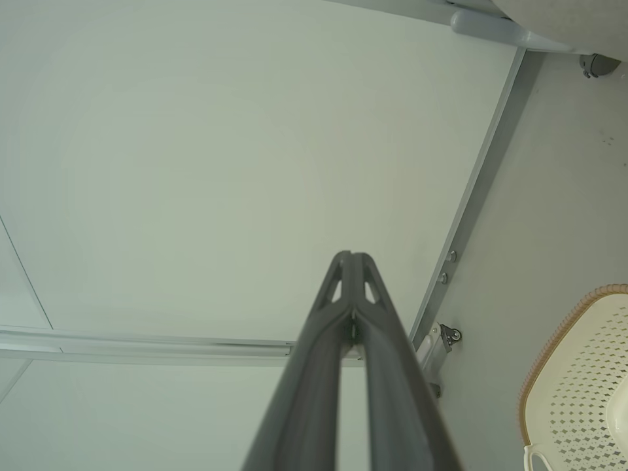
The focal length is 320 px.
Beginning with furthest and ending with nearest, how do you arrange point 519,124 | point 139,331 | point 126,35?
point 139,331, point 519,124, point 126,35

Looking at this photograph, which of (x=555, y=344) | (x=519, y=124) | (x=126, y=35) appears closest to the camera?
(x=555, y=344)

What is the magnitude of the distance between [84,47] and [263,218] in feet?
1.622

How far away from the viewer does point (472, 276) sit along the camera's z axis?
2.817 ft

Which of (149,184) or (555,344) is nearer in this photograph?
(555,344)

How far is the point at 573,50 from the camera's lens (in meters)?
0.490

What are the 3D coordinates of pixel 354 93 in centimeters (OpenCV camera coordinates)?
(8.7, -30.3, 67.6)

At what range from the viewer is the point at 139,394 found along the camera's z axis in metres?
0.865

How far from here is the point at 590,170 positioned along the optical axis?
0.509 m

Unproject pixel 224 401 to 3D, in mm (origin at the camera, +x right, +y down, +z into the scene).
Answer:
(-236, 441, 869)

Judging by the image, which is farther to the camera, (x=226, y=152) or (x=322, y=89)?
(x=226, y=152)

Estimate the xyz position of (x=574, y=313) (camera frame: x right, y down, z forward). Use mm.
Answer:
(319, 96, 364)

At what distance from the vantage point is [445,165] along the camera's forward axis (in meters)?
0.758

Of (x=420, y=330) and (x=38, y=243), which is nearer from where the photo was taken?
(x=38, y=243)

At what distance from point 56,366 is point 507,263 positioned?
1201mm

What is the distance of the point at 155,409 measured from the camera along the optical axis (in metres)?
0.838

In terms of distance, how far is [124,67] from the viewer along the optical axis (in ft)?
2.162

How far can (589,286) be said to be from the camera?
0.496 m

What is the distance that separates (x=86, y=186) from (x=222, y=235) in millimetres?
326

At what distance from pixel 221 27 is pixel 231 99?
0.130 m

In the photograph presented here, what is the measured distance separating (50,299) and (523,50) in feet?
4.545

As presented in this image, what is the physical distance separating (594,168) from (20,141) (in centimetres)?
115.0

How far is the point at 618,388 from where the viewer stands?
1.334 ft
